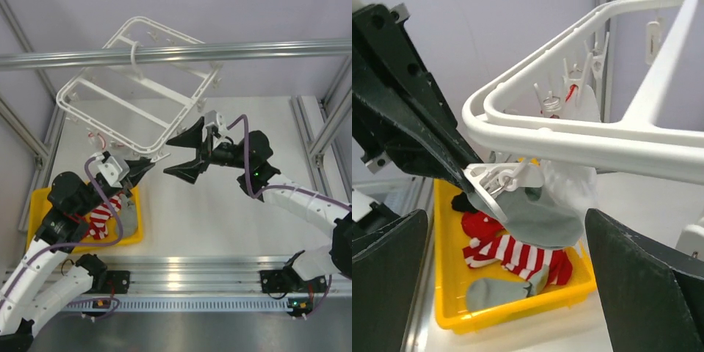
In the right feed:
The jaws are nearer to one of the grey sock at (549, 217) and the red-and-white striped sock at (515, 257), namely the grey sock.
